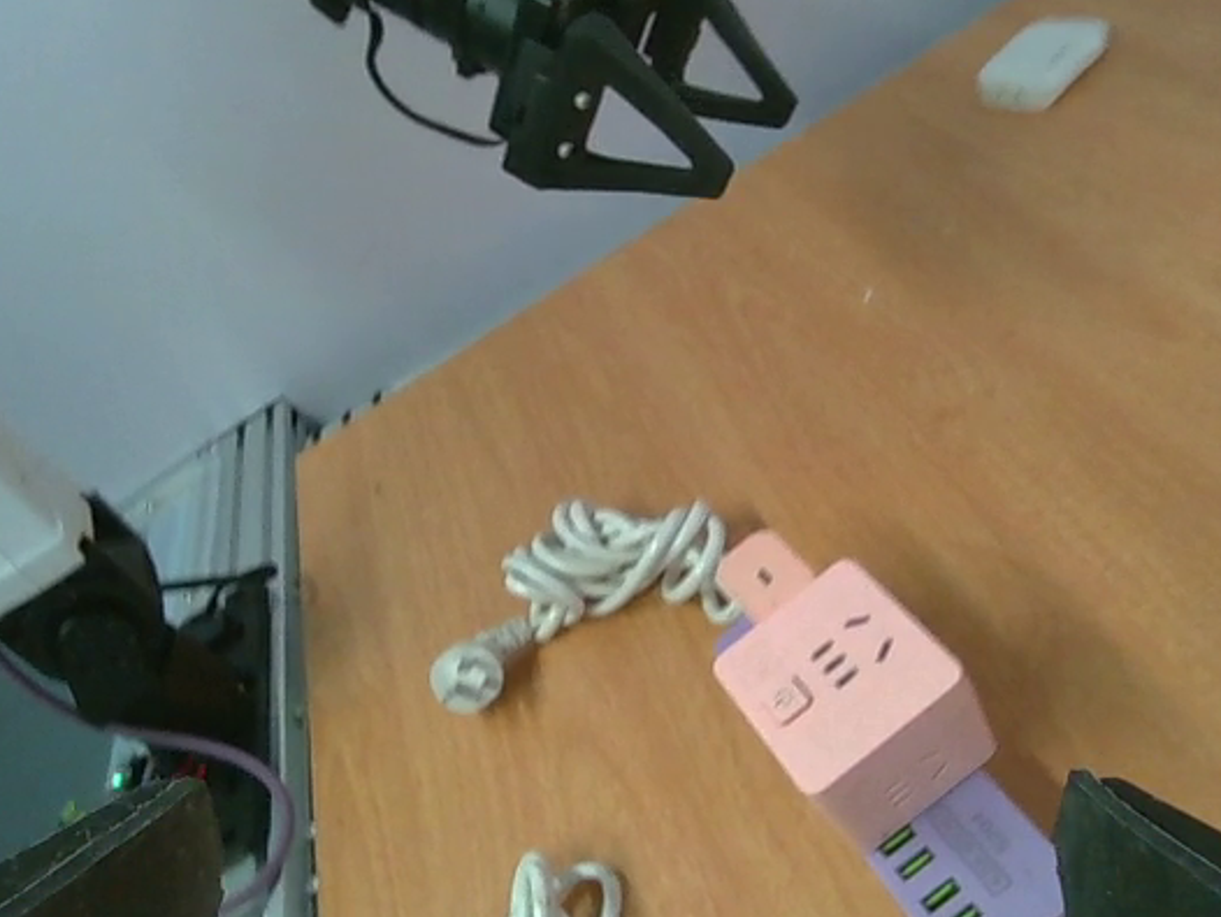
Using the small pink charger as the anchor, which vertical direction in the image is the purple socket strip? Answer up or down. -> down
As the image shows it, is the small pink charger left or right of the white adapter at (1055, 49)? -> left
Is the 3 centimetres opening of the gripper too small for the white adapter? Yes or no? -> yes
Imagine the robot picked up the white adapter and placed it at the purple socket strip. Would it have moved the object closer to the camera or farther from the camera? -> closer
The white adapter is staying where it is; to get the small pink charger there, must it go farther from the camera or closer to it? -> farther
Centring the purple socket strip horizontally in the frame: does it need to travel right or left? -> left
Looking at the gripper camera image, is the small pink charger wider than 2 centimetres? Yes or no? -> yes
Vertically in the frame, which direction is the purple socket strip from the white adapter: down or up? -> down
